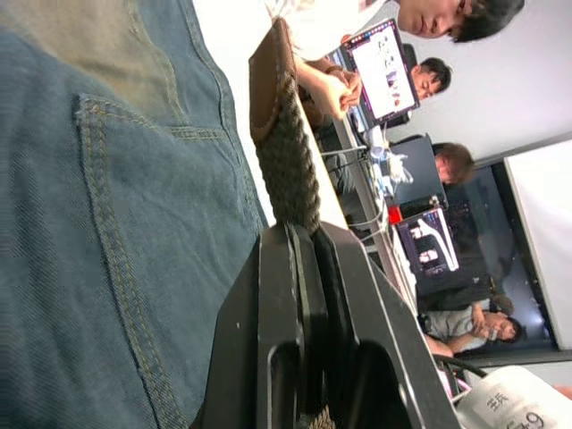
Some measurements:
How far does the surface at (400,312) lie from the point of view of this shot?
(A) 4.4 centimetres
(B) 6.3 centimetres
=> (B)
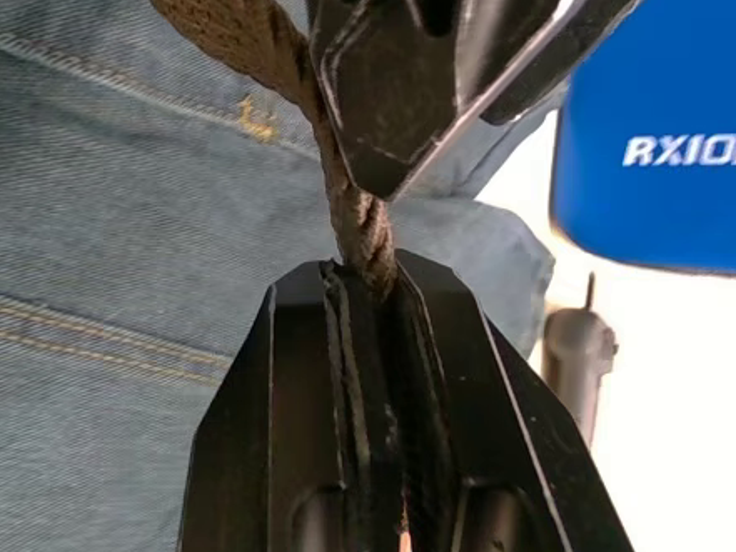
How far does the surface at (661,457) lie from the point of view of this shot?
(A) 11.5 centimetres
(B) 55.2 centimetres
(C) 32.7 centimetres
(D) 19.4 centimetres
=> (B)
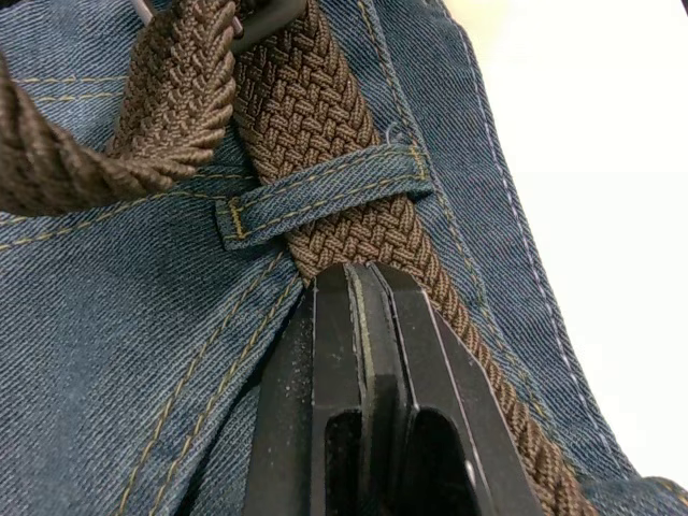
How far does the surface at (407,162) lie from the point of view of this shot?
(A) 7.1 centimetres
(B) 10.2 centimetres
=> (B)
